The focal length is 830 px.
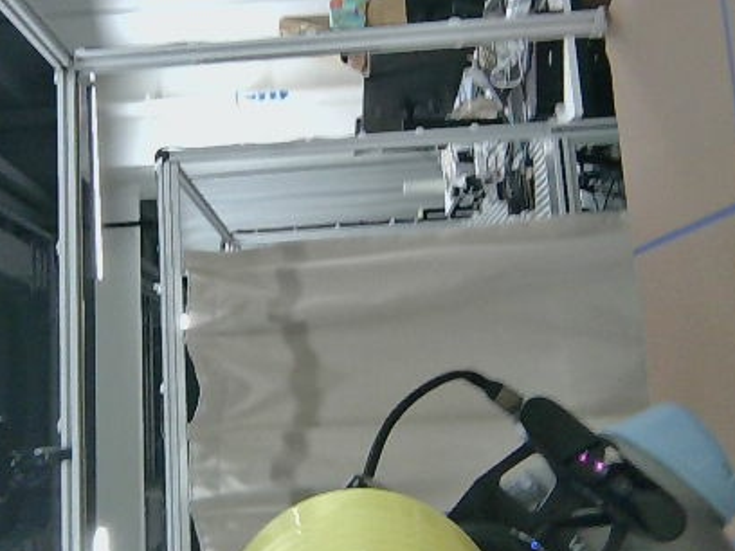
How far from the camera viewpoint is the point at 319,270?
1.95 m

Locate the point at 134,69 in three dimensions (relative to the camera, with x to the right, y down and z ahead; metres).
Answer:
(-0.402, -0.356, 1.404)

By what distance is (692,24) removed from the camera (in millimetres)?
1093

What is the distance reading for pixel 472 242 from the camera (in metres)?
1.96

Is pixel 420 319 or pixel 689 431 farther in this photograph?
pixel 420 319

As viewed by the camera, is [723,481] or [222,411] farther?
[222,411]

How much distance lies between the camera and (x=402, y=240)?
1967 millimetres

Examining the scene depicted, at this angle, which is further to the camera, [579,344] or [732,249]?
[579,344]

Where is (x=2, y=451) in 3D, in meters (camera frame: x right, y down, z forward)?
(-0.557, 0.269, 1.242)

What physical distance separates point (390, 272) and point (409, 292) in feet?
0.21

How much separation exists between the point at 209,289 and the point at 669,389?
107.2 cm

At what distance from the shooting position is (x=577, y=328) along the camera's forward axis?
194.7 cm

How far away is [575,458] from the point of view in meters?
0.43

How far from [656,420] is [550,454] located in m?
0.08

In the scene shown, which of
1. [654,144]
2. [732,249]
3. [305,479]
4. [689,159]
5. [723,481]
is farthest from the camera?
[305,479]

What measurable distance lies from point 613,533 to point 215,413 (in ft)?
5.24

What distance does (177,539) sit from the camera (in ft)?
6.15

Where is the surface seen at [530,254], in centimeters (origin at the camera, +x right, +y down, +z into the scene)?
(37.4, -4.8, 195.6)

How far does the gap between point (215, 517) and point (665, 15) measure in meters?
1.39

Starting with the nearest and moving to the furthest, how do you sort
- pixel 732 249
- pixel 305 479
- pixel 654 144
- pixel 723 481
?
pixel 723 481, pixel 732 249, pixel 654 144, pixel 305 479

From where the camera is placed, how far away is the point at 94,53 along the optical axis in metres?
1.38

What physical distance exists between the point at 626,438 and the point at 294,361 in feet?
4.98

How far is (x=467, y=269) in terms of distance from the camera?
6.406 feet
